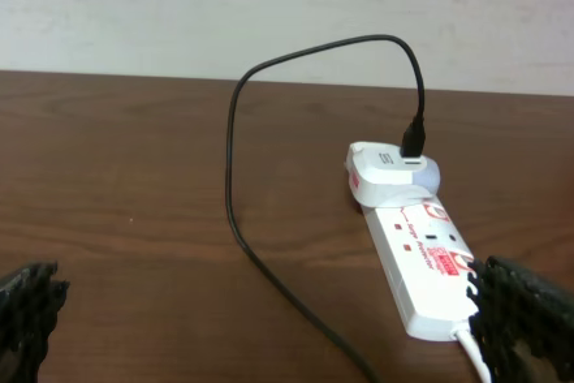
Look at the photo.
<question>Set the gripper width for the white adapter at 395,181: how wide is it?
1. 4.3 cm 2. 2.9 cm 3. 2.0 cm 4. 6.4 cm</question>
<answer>4.</answer>
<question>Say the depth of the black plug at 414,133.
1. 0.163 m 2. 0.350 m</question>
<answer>2.</answer>
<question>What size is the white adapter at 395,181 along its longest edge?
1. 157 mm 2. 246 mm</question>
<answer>1.</answer>
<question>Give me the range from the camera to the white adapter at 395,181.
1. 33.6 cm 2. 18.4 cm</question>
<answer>1.</answer>
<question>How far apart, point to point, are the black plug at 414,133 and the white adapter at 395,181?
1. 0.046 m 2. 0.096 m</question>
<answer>1.</answer>
